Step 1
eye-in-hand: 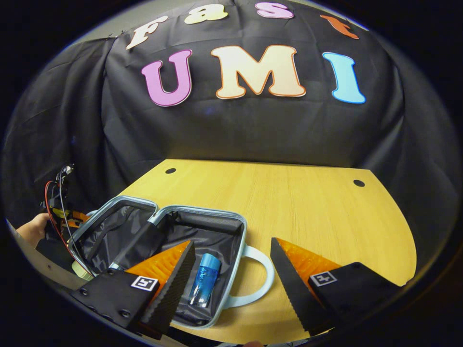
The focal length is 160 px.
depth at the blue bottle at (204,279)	21.0 centimeters
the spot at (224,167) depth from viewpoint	70.9 centimeters
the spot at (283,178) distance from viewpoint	59.3 centimeters
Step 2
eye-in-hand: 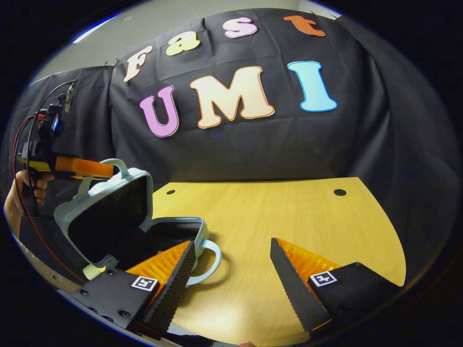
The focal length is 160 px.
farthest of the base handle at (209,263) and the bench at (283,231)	The bench
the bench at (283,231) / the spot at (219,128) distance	57.1 centimeters
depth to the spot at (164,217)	46.1 centimeters
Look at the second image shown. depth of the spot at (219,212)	57.5 centimeters
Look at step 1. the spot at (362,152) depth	56.6 centimeters
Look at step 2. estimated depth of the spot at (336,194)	52.5 centimeters
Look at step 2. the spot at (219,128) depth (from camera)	70.8 centimeters
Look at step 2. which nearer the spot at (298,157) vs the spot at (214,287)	The spot at (214,287)
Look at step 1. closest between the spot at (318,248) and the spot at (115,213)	The spot at (318,248)
